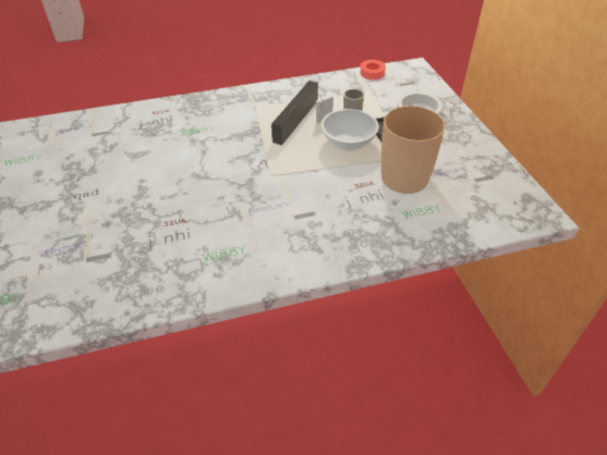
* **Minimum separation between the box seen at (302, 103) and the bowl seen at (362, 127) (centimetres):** 6.0 centimeters
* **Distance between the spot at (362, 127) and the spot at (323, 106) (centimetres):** 9.1 centimeters
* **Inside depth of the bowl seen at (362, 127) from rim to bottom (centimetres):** 3.7 centimeters
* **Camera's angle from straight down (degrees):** 43°
